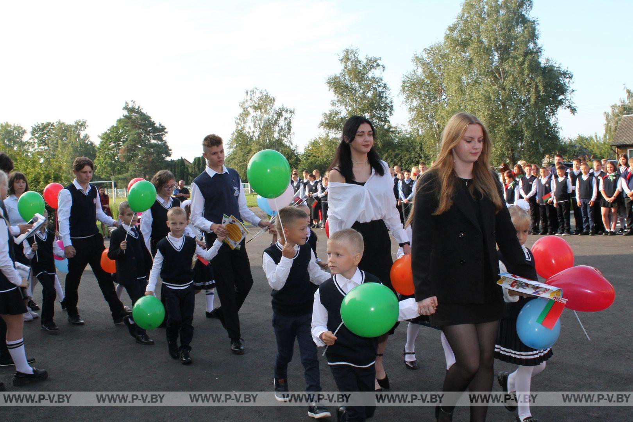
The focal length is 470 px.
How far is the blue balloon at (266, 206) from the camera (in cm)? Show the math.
Endpoints: (258, 194), (270, 216)
True size ≈ 38.2 cm
Size in pixels = sqrt((270 - 258)^2 + (216 - 194)^2) = 25 px
Distance from the camera = focal length * true size / size in pixels = 470 * 38.2 / 25 = 718.2 cm
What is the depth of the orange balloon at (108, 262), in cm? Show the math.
Endpoints: (102, 251), (115, 273)
True size ≈ 31.5 cm
Size in pixels = sqrt((115 - 102)^2 + (273 - 251)^2) = 26 px
Distance from the camera = focal length * true size / size in pixels = 470 * 31.5 / 26 = 569.4 cm
